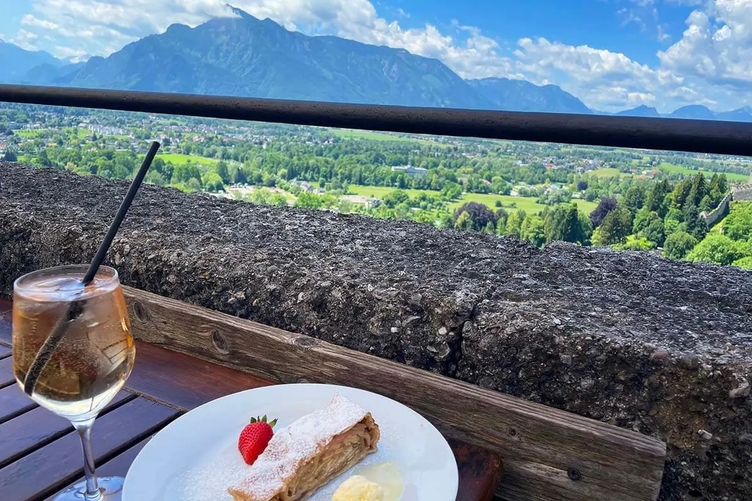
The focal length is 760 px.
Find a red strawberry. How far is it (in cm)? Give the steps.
Location: (255, 439)
Edge pixels: (244, 459), (266, 416)
Span in the image = √((266 - 244)² + (459 - 416)²) = 48 px
True span ≈ 3.7 cm
Depth = focal length × true span / span in the image = 760 × 3.7 / 48 = 58.6 cm
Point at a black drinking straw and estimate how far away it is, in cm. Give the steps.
Location: (86, 278)
Edge pixels: (26, 391), (158, 143)
Span in the image = √((158 - 26)² + (391 - 143)²) = 281 px
True span ≈ 18.9 cm
Depth = focal length × true span / span in the image = 760 × 18.9 / 281 = 51.1 cm
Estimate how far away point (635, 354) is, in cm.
62.5
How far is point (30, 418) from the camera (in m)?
0.636
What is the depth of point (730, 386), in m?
0.598
